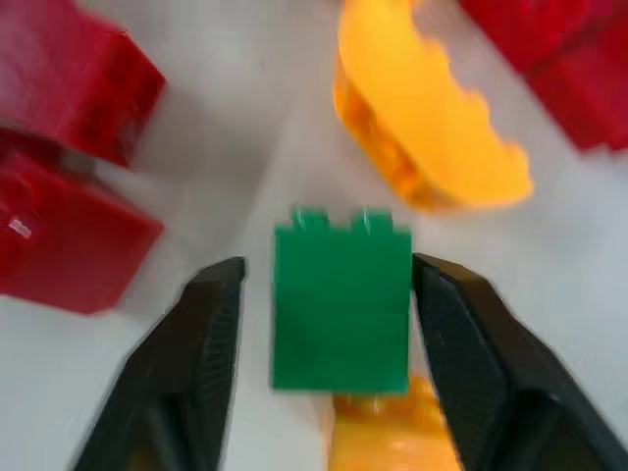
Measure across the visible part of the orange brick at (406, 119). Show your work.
True span: about 3.0 cm
Edges: (364, 150), (458, 83)
Apparent span = sqrt((458 - 364)^2 + (150 - 83)^2) = 115 px
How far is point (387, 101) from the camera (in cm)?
8.7
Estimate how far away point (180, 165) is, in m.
0.12
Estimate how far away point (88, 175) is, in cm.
11.4
